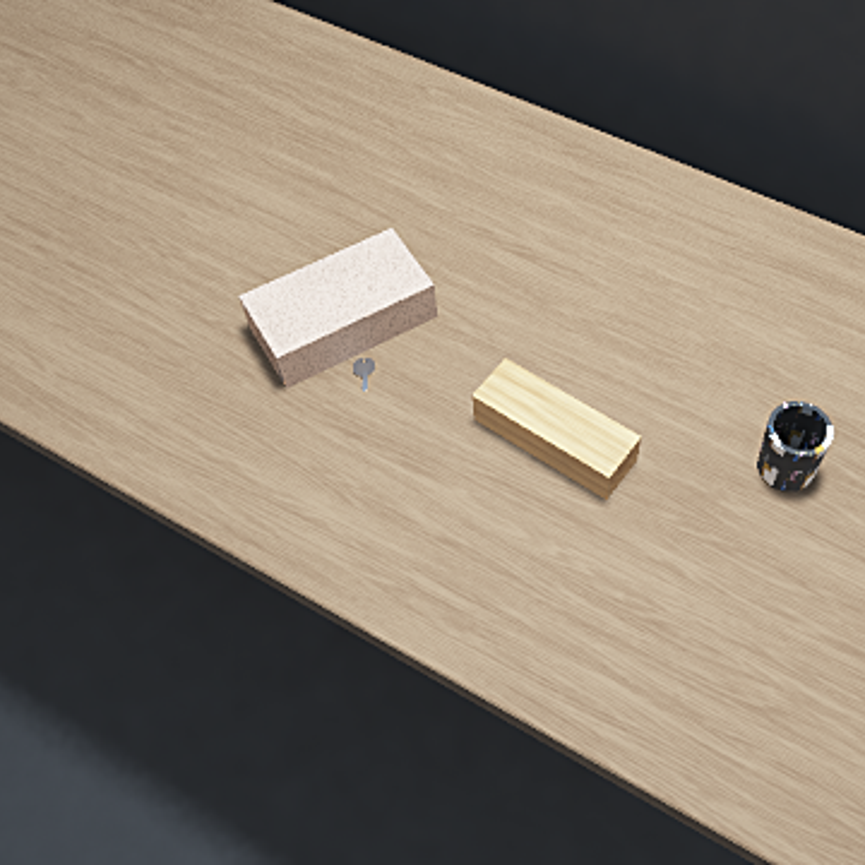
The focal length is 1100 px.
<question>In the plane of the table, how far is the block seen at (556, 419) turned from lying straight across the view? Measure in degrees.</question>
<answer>38°</answer>
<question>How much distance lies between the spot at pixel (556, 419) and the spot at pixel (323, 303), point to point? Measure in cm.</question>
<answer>26.5 centimetres</answer>
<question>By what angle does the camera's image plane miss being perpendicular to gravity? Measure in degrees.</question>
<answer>33°</answer>
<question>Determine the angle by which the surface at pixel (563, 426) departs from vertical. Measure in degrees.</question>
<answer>90°</answer>
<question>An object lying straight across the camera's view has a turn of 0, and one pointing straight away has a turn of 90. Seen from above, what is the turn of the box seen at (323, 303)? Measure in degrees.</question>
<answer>29°</answer>
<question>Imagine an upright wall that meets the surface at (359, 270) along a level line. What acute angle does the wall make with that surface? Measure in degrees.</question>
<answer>90°</answer>
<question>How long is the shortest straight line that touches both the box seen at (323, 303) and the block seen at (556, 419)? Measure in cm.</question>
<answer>11.1 centimetres</answer>
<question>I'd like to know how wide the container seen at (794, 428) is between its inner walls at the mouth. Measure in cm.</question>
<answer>4.9 centimetres</answer>
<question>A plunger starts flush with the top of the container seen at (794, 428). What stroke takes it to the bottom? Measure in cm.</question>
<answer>6.7 centimetres</answer>
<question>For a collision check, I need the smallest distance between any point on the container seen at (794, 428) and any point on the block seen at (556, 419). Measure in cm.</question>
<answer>11.3 centimetres</answer>
